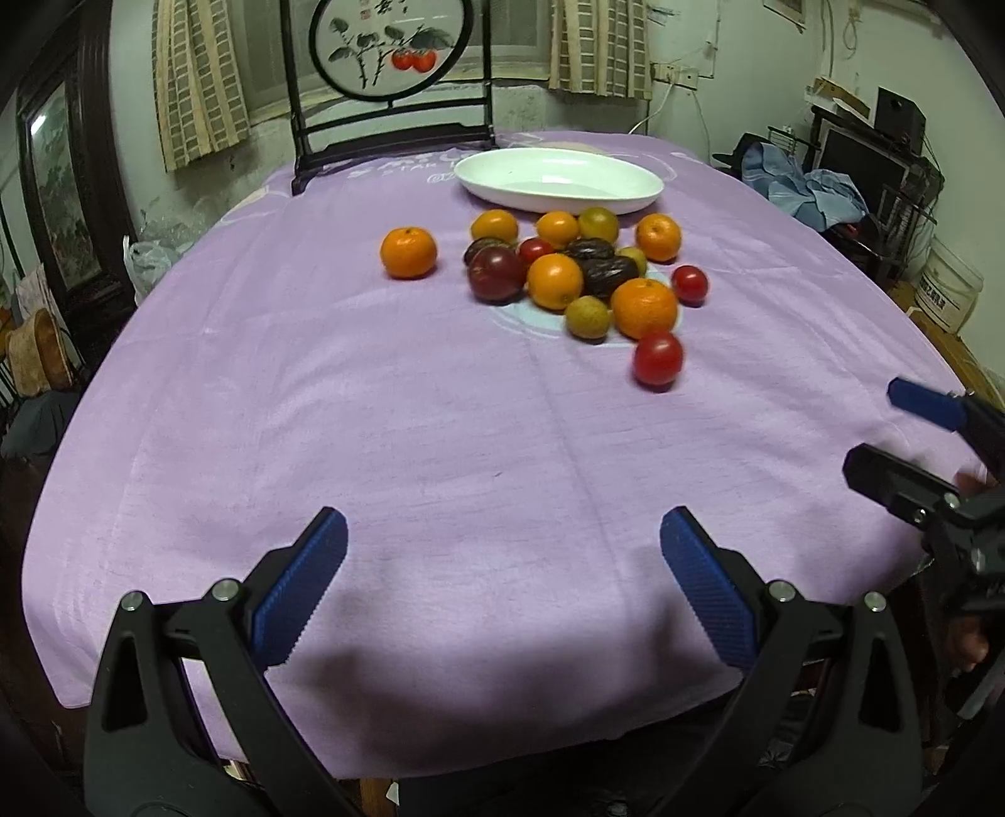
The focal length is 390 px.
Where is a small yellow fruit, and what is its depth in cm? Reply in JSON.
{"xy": [588, 318], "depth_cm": 22.1}
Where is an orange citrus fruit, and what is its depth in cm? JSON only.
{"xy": [644, 305], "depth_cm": 21.6}
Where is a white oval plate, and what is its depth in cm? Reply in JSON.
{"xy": [539, 180], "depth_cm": 45.6}
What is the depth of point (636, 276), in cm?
25.2
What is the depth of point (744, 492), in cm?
15.5
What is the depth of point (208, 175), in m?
0.905
